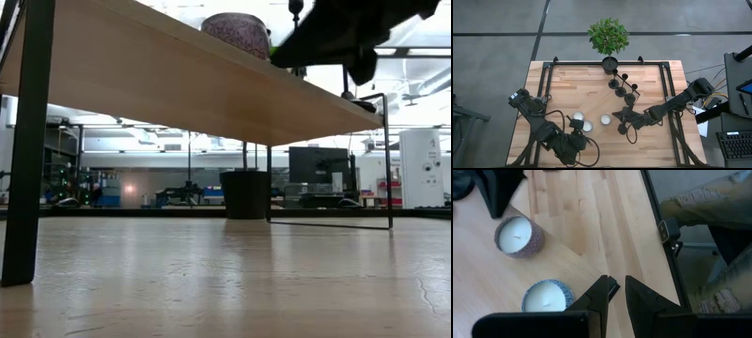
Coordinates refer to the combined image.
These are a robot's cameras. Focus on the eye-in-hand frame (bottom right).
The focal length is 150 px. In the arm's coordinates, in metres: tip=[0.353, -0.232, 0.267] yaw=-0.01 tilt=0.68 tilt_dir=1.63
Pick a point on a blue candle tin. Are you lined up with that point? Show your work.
Blue candle tin: pixel (546, 298)
Going straight down, the gripper lands at: (615, 298)
Offset right in the picture ~ -0.085 m
Offset up in the picture ~ -0.009 m
Picture right, in the arm's axes = (cos(yaw), sin(yaw)) = (cos(-0.01), sin(-0.01)) = (1.000, -0.010)
Picture up, in the arm's axes = (-sin(yaw), cos(yaw)) = (0.010, 1.000)
Move = offset right * picture right + offset up * picture up = -0.085 * (1.000, -0.010) + (-0.009) * (0.010, 1.000) = (-0.085, -0.008) m
Target = tip + move = (0.353, -0.232) + (-0.085, -0.008) = (0.268, -0.240) m
Distance to move = sqrt((-0.085)**2 + (-0.008)**2) = 0.085 m
Lined up (within 0.02 m)? 0.085 >= 0.02, so no
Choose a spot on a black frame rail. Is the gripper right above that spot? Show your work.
Black frame rail: pixel (672, 259)
Going straight down, the gripper lands at: (615, 298)
Offset right in the picture ~ 0.132 m
Offset up in the picture ~ 0.084 m
Picture right, in the arm's axes = (cos(yaw), sin(yaw)) = (cos(-0.01), sin(-0.01)) = (1.000, -0.010)
Picture up, in the arm's axes = (-sin(yaw), cos(yaw)) = (0.010, 1.000)
Move = offset right * picture right + offset up * picture up = 0.132 * (1.000, -0.010) + 0.084 * (0.010, 1.000) = (0.133, 0.083) m
Target = tip + move = (0.353, -0.232) + (0.133, 0.083) = (0.486, -0.149) m
Distance to move = sqrt(0.133**2 + 0.083**2) = 0.157 m
Lined up (within 0.02 m)? 0.157 >= 0.02, so no
